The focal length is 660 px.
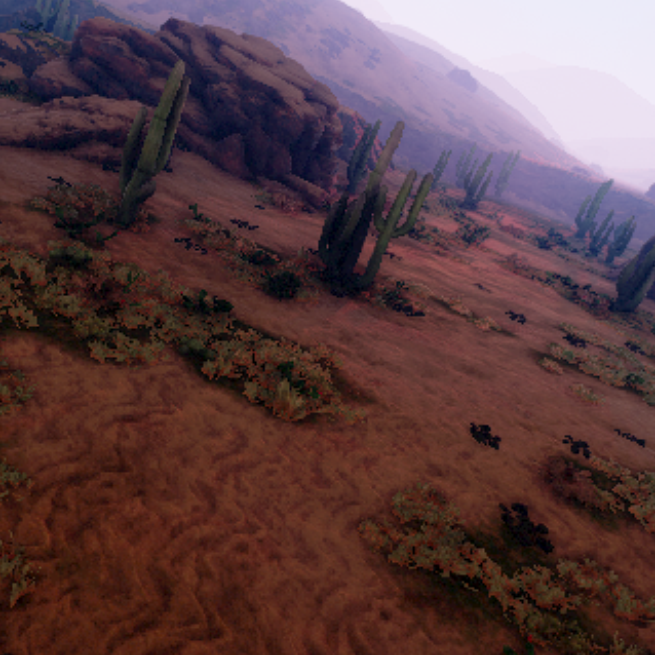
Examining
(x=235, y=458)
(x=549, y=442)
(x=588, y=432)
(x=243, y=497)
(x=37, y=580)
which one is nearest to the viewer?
(x=37, y=580)

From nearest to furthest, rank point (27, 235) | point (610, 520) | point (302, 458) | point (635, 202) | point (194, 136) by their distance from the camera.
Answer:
point (302, 458) < point (610, 520) < point (27, 235) < point (194, 136) < point (635, 202)

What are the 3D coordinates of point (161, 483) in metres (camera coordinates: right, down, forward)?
(-1.69, 1.55, 6.39)

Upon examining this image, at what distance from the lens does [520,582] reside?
23.8ft

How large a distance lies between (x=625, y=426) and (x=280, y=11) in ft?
246

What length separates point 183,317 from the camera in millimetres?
10270

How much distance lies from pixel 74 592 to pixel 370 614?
2620 mm

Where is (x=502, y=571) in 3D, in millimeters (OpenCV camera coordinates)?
(1788, 2609, 7534)

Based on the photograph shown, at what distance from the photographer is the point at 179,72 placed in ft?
41.3

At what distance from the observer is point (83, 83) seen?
75.2ft

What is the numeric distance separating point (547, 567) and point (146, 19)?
235 ft

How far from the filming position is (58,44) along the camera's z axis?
25810 mm

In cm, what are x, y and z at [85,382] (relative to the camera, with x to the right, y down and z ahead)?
(-291, 66, 748)

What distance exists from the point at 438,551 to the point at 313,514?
137 cm

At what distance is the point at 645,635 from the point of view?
7518 millimetres

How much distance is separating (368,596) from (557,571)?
2846mm

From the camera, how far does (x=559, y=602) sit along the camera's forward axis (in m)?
7.41

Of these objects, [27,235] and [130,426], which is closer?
[130,426]

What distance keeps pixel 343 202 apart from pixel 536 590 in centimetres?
1019

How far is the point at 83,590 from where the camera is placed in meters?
4.84

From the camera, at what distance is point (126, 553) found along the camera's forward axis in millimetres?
5358

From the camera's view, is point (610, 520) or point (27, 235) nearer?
point (610, 520)

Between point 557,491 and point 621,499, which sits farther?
point 621,499
